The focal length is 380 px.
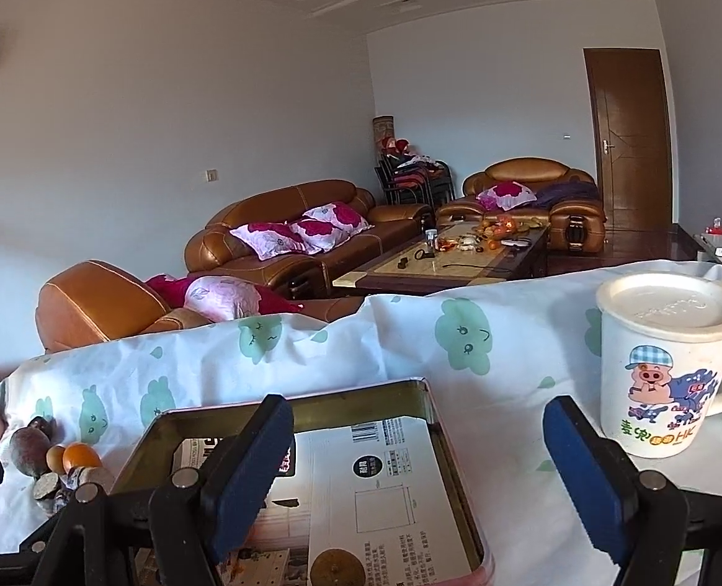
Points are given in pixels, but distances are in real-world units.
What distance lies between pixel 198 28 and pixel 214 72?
1.463 ft

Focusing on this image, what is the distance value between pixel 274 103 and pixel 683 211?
4.326 m

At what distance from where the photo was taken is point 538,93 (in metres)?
3.469

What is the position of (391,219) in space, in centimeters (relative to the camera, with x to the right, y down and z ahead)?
(27.5, -69.3, 353.4)

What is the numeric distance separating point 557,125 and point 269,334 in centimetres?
428.7

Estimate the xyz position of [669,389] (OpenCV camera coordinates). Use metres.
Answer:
(0.160, 0.052, 0.147)

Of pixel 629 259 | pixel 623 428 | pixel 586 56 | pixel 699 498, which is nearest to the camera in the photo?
pixel 699 498

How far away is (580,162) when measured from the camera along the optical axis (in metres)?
3.493

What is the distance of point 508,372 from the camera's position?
27.4 centimetres

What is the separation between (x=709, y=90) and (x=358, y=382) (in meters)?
3.623

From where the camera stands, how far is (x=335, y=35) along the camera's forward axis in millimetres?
3760

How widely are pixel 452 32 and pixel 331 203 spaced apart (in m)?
2.642

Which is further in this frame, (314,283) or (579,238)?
(579,238)

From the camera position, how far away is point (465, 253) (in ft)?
6.069

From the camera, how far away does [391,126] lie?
4494mm

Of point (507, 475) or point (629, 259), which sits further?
point (629, 259)

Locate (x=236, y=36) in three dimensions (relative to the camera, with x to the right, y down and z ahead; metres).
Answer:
(-1.202, -2.256, 2.708)

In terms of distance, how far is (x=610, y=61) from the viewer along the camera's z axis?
2.913 meters

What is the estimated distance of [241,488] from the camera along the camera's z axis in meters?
0.078

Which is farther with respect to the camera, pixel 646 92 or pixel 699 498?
pixel 646 92

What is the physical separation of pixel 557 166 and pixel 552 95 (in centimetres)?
90.5

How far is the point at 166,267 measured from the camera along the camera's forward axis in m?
2.476

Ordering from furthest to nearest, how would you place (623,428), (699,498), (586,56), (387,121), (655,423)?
(387,121) → (586,56) → (623,428) → (655,423) → (699,498)
